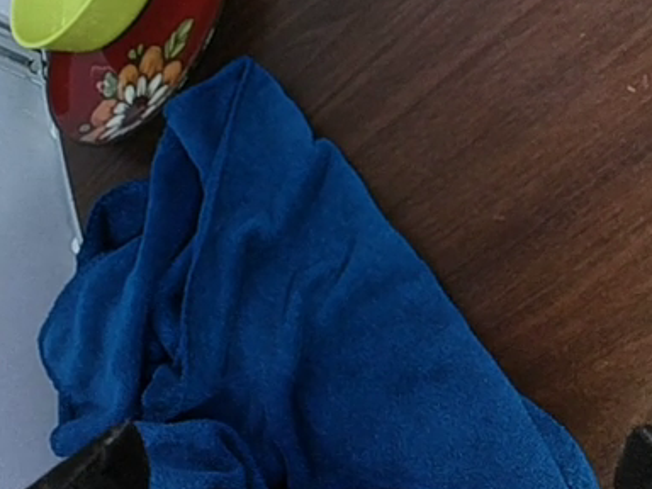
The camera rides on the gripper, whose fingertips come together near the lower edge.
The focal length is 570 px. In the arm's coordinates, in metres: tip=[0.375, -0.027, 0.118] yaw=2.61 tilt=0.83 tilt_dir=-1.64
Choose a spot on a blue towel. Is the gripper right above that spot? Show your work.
Blue towel: pixel (321, 410)
Going straight down, the gripper lands at: (498, 413)
Offset right in the image ~ -0.067 m
Offset up in the image ~ -0.002 m
Image right, in the arm's axes = (cos(yaw), sin(yaw)) = (cos(2.61), sin(2.61)) = (-0.862, 0.507)
Image up, in the arm's axes = (-sin(yaw), cos(yaw)) = (-0.507, -0.862)
Move = offset right * image right + offset up * image up = -0.067 * (-0.862, 0.507) + (-0.002) * (-0.507, -0.862) = (0.059, -0.032) m
Goal = tip + move = (0.375, -0.027) + (0.059, -0.032) = (0.434, -0.059) m
Distance to move = sqrt(0.059**2 + (-0.032)**2) = 0.067 m
Lined up (within 0.02 m)? 0.067 >= 0.02, so no
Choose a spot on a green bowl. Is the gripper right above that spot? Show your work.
Green bowl: pixel (58, 0)
Going straight down, the gripper lands at: (498, 413)
Offset right in the image ~ -0.258 m
Offset up in the image ~ 0.217 m
Image right, in the arm's axes = (cos(yaw), sin(yaw)) = (cos(2.61), sin(2.61)) = (-0.862, 0.507)
Image up, in the arm's axes = (-sin(yaw), cos(yaw)) = (-0.507, -0.862)
Move = offset right * image right + offset up * image up = -0.258 * (-0.862, 0.507) + 0.217 * (-0.507, -0.862) = (0.112, -0.318) m
Goal = tip + move = (0.375, -0.027) + (0.112, -0.318) = (0.487, -0.345) m
Distance to move = sqrt(0.112**2 + (-0.318)**2) = 0.337 m
Lined up (within 0.02 m)? 0.337 >= 0.02, so no
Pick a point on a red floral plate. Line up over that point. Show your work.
Red floral plate: pixel (107, 90)
Going straight down, the gripper lands at: (498, 413)
Offset right in the image ~ -0.223 m
Offset up in the image ~ 0.158 m
Image right, in the arm's axes = (cos(yaw), sin(yaw)) = (cos(2.61), sin(2.61)) = (-0.862, 0.507)
Image up, in the arm's axes = (-sin(yaw), cos(yaw)) = (-0.507, -0.862)
Move = offset right * image right + offset up * image up = -0.223 * (-0.862, 0.507) + 0.158 * (-0.507, -0.862) = (0.112, -0.249) m
Goal = tip + move = (0.375, -0.027) + (0.112, -0.249) = (0.487, -0.276) m
Distance to move = sqrt(0.112**2 + (-0.249)**2) = 0.273 m
Lined up to begin with (within 0.02 m)? 0.273 >= 0.02, so no
